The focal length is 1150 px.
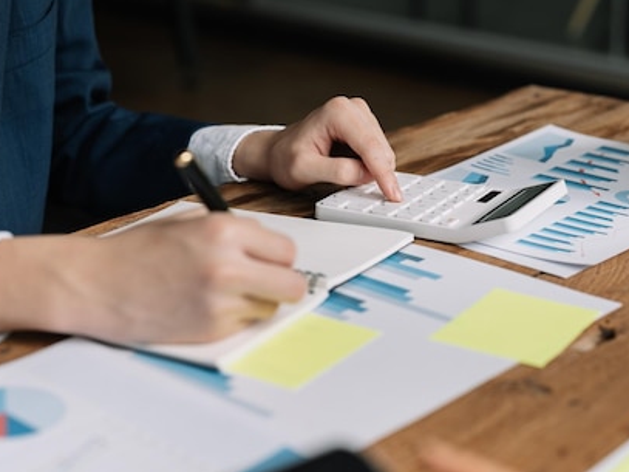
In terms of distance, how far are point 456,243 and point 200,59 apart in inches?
139

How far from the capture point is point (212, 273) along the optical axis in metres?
0.77

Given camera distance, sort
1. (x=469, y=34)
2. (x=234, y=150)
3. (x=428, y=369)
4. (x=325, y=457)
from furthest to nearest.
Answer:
(x=469, y=34), (x=234, y=150), (x=428, y=369), (x=325, y=457)

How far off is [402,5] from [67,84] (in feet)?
9.97

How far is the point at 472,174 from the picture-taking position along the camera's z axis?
1177 millimetres

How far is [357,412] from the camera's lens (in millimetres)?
722

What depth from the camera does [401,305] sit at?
34.4 inches

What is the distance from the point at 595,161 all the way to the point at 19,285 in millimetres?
666

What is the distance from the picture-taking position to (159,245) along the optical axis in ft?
2.60

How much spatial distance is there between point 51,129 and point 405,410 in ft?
2.34

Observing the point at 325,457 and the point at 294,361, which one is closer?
the point at 325,457

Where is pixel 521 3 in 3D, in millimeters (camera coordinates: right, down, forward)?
(696, -780, 3911)

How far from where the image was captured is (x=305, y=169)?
1.10 m

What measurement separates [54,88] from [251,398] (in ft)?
2.31

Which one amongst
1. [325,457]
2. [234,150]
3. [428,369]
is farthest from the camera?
[234,150]

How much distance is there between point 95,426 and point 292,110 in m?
3.20

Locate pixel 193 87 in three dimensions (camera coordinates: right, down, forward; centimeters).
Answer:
(-44, -54, 418)

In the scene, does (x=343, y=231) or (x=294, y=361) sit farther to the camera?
(x=343, y=231)

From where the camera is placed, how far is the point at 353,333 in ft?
2.70

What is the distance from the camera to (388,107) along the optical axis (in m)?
3.83

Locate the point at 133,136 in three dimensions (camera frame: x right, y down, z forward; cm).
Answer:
(-20, -11, 130)

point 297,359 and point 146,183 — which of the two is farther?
point 146,183

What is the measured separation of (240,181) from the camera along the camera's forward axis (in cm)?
118
